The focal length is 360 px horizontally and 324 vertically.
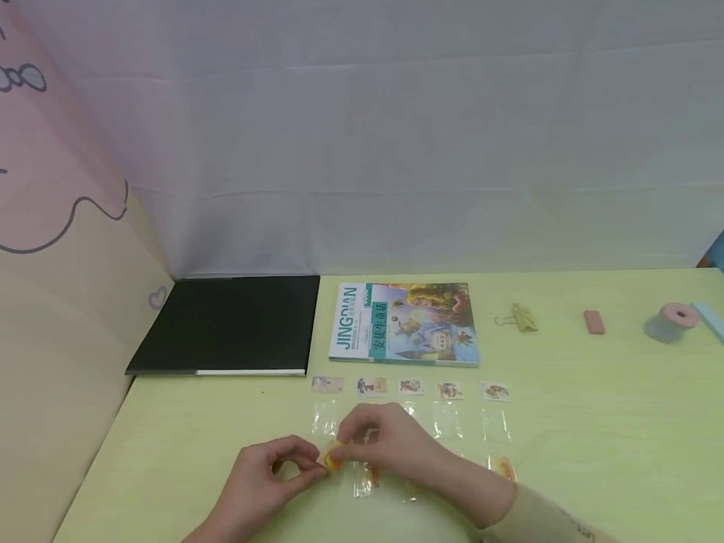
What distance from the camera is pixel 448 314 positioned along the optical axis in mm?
615

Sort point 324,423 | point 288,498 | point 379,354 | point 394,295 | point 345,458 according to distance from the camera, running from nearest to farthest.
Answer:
point 288,498, point 345,458, point 324,423, point 379,354, point 394,295

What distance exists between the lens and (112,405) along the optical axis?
54.1 centimetres

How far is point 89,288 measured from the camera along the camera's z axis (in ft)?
1.67

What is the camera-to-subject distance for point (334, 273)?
69.9cm

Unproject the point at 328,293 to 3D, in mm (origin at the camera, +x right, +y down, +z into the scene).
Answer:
(-63, 45, 673)

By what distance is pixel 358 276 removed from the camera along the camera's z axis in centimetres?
69.3

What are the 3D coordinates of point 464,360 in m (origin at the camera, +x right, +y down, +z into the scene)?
(0.155, 0.151, 0.560)

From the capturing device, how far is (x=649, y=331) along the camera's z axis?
57.5 centimetres

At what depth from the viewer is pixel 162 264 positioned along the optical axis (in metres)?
0.69

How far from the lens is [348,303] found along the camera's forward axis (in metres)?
0.65

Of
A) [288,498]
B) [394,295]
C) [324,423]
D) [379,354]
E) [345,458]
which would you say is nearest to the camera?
[288,498]

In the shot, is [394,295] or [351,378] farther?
[394,295]

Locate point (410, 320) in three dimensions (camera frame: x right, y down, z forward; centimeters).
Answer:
(8.2, 9.1, 61.0)

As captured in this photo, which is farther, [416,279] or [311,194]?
[416,279]

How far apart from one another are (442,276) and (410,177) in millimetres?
223

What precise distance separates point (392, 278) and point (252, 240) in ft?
0.88

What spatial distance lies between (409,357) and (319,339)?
6.01 inches

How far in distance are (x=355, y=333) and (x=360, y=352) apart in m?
0.04

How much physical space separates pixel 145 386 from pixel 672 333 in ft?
2.68

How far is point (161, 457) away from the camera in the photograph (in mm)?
500

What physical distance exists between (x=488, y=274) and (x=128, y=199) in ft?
2.17

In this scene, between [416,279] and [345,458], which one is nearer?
[345,458]
